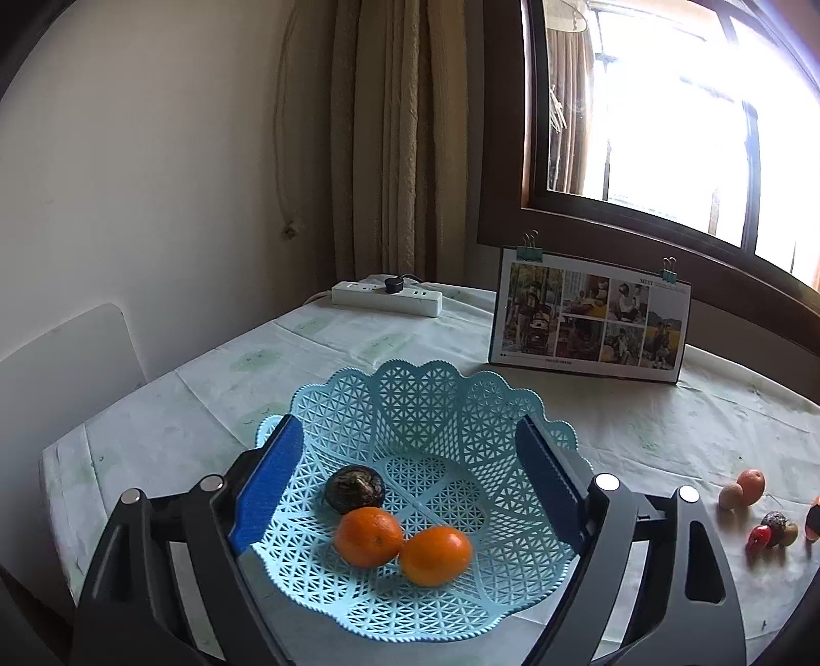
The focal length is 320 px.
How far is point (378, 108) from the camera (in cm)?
64.2
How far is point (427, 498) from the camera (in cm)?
20.1
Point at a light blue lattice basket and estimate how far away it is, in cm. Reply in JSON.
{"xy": [436, 431], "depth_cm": 25.4}
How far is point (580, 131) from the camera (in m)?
0.749
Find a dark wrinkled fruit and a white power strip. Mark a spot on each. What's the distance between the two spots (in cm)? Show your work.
Dark wrinkled fruit: pixel (357, 486), depth ≈ 18.3 cm
White power strip: pixel (414, 299), depth ≈ 49.1 cm
Gap in the image plane ≈ 15.9 cm
Depth gap = 49.1 - 18.3 = 30.8 cm
Straight-line distance = sqrt(gap in the image plane^2 + depth gap^2) = sqrt(15.9^2 + 30.8^2) = 34.7 cm
